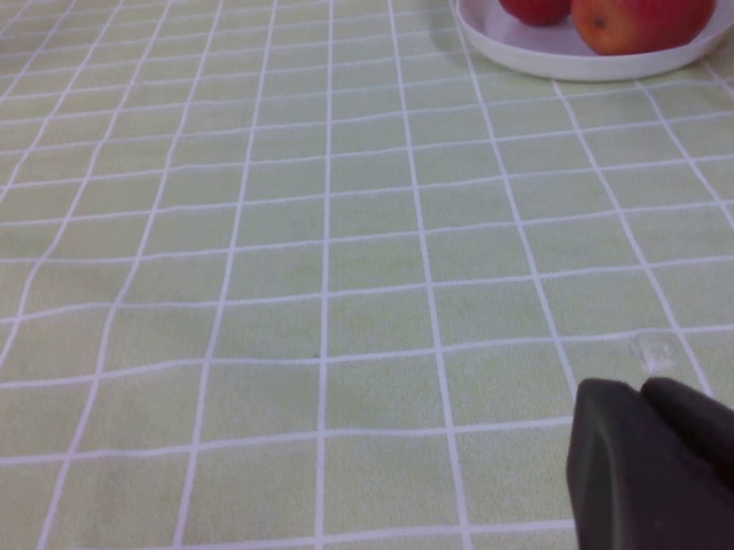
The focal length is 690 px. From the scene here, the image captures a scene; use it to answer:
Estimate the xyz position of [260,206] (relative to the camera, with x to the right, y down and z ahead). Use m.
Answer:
(-0.055, -0.042, 0.376)

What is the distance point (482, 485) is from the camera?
238 mm

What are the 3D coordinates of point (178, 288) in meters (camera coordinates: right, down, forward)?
(-0.088, 0.002, 0.333)

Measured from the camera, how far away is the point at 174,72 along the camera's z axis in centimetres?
51.5

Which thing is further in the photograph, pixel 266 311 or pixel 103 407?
pixel 266 311

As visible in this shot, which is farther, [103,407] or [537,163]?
[537,163]

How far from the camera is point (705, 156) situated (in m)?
0.363

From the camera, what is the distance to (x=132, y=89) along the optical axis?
0.502 m

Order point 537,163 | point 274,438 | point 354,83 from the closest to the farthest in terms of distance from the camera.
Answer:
point 274,438, point 537,163, point 354,83

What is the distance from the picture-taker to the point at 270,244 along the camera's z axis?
0.350 metres

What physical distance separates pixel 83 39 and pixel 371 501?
0.505 m

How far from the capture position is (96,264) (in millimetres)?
354

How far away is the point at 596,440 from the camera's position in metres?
0.090

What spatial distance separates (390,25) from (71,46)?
0.265 metres

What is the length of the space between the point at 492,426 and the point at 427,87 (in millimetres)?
269

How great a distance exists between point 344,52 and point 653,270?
297 mm

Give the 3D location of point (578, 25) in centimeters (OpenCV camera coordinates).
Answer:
(13.3, -16.0, 43.0)

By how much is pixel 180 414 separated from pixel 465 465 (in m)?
0.113

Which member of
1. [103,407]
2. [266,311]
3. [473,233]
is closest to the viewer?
[103,407]

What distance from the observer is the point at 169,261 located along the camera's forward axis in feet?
1.145

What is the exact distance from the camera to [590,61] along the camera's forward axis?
0.416m

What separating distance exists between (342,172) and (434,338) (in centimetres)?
14.0
